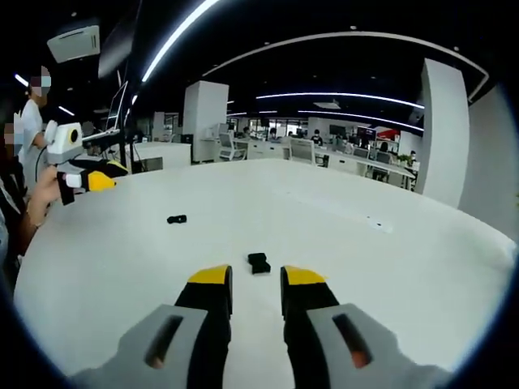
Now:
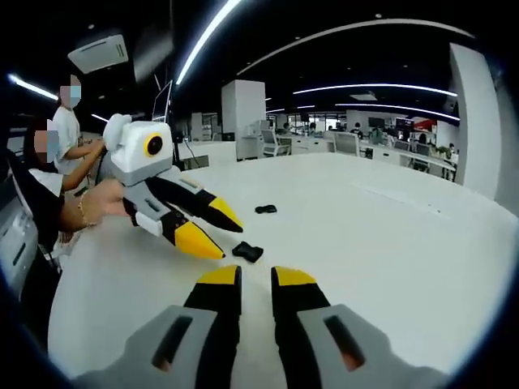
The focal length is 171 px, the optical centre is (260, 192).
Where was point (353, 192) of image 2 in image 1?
[279, 202]
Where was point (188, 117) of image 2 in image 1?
[151, 115]
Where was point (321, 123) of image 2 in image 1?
[282, 129]
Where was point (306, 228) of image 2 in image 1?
[206, 241]
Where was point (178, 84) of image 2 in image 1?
[143, 81]
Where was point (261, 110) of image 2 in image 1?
[222, 113]
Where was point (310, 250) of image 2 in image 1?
[200, 263]
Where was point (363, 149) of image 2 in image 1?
[321, 155]
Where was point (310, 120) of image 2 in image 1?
[271, 125]
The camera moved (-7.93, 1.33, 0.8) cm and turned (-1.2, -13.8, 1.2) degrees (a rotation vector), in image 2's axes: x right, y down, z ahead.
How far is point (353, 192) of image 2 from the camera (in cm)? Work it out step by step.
Match in image 1: (279, 202)
Lens distortion: too large to triangulate
Estimated depth ≈ 34.2 cm
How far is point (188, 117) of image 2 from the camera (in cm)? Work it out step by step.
Match in image 1: (151, 115)
Lens distortion: too large to triangulate
Estimated depth ≈ 479.9 cm
